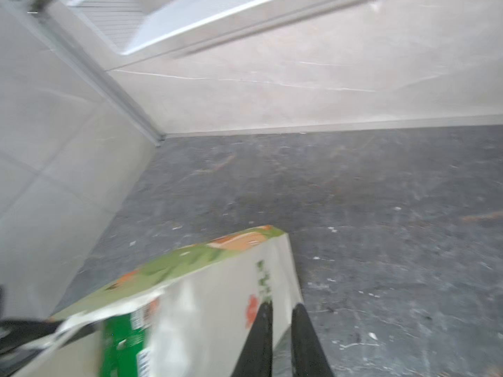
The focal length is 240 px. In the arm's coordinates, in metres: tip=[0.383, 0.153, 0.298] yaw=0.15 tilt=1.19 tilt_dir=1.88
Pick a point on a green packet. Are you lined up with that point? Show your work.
Green packet: at (124, 369)
Spot straight below the gripper: (361, 362)
Error right in the picture ~ -0.245 m
Error up in the picture ~ -0.006 m
Picture right, in the arm's axes = (cos(yaw), sin(yaw)) = (cos(0.15), sin(0.15)) = (0.989, 0.149)
Picture up, in the arm's axes = (-sin(yaw), cos(yaw)) = (-0.149, 0.989)
Move = error right * picture right + error up * picture up = -0.245 * (0.989, 0.149) + (-0.006) * (-0.149, 0.989) = (-0.241, -0.042) m
Goal = tip + move = (0.383, 0.153) + (-0.241, -0.042) = (0.142, 0.111) m
Distance to move = sqrt((-0.241)**2 + (-0.042)**2) = 0.245 m
Lined up (within 0.02 m)? 0.245 >= 0.02, so no
